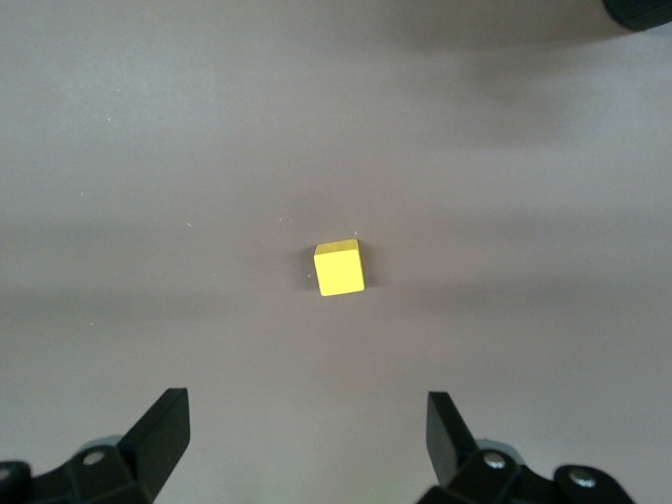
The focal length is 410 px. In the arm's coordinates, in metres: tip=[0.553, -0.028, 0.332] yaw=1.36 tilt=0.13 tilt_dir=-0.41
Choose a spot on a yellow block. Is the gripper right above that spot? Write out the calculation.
Yellow block: at (337, 257)
Spot straight below the gripper: (333, 234)
Error right in the picture ≈ 0.005 m
Error up in the picture ≈ -0.015 m
Picture right, in the arm's axes = (cos(yaw), sin(yaw)) = (cos(1.36), sin(1.36)) = (0.209, 0.978)
Picture up, in the arm's axes = (-sin(yaw), cos(yaw)) = (-0.978, 0.209)
Move = error right × picture right + error up × picture up = 0.005 × (0.209, 0.978) + (-0.015) × (-0.978, 0.209) = (0.016, 0.002) m
Goal = tip + move = (0.553, -0.028) + (0.016, 0.002) = (0.569, -0.026) m
Distance to move = √(0.016² + 0.002²) = 0.016 m
Lined up (within 0.02 m)? 0.016 < 0.02, so yes
